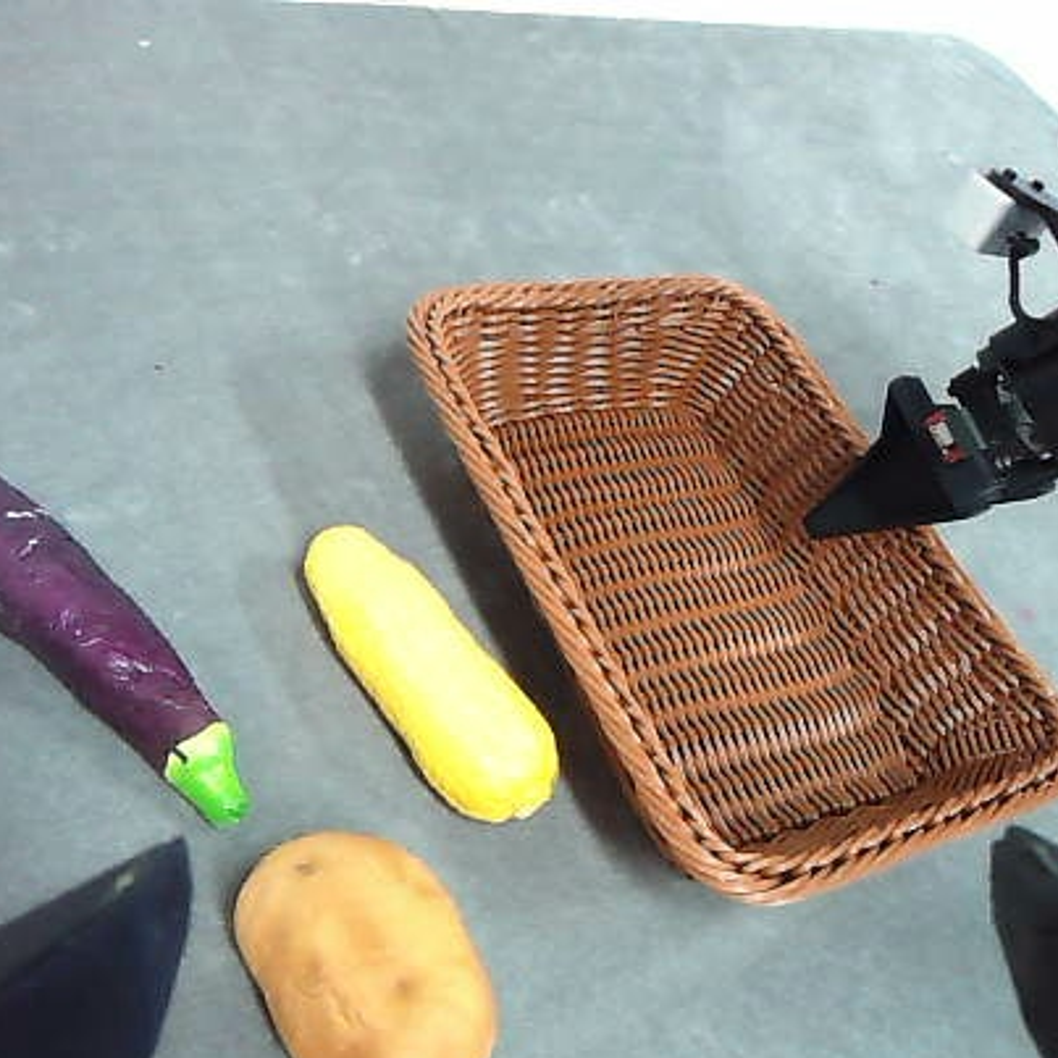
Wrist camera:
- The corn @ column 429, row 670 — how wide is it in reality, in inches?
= 1.8
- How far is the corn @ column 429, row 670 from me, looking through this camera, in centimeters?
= 42.2
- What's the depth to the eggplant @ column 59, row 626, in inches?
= 15.3
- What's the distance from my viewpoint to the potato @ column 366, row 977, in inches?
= 13.0
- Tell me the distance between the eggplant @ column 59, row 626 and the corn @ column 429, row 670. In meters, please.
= 0.121
